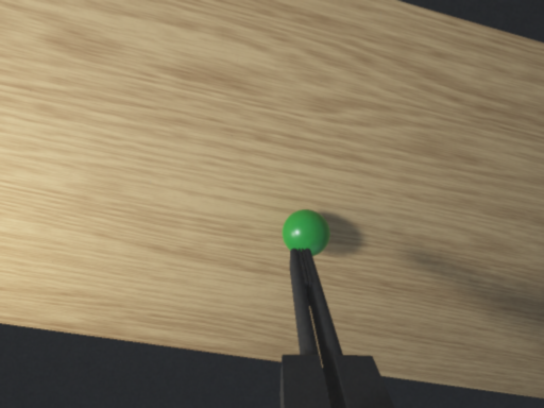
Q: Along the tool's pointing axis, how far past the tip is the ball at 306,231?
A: around 83mm
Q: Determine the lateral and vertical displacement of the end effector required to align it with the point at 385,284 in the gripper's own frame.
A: 173mm to the right, 151mm down
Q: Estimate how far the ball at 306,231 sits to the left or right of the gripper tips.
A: 19mm to the right
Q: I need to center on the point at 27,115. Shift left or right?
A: left
